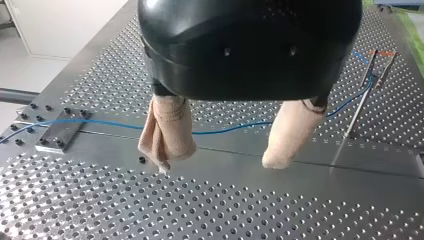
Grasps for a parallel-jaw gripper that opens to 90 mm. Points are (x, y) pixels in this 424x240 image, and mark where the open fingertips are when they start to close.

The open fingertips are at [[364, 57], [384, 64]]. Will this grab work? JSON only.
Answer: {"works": false, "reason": "finger_hits_object"}

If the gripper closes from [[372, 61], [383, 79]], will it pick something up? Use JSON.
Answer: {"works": true}

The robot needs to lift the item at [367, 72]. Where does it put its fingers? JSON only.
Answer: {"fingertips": [[349, 63], [406, 77]]}

